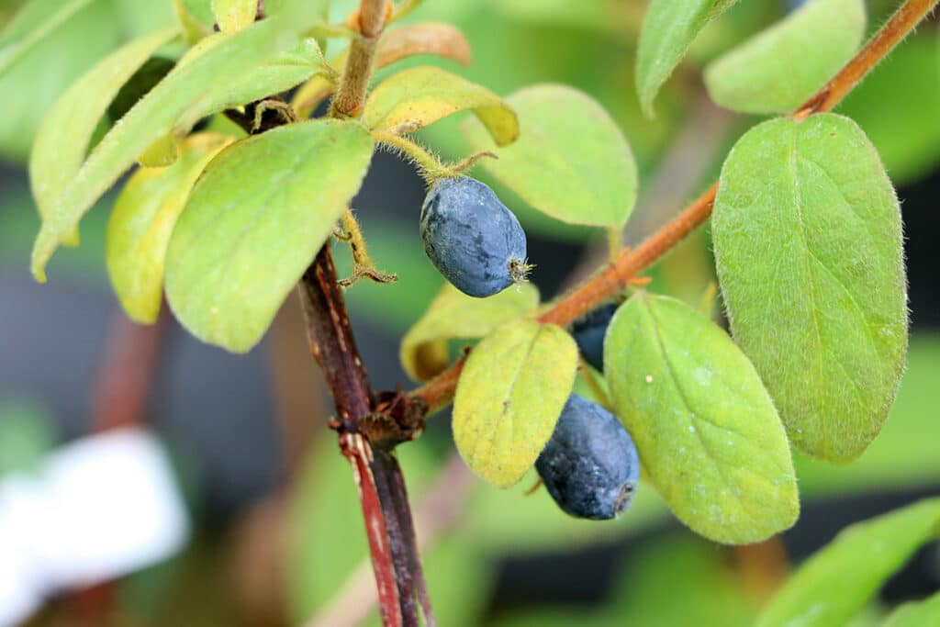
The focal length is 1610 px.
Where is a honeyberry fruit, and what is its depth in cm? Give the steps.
Position in the image: (589, 462)
Edges: (576, 394), (600, 519)
Span in pixels = sqrt((600 - 576)**2 + (519 - 394)**2) = 127 px
True span ~ 1.3 cm
Depth = focal length * true span / span in pixels = 1610 * 1.3 / 127 = 16.5 cm
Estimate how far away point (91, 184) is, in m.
0.138
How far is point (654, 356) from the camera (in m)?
0.169
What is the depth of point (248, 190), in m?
0.144
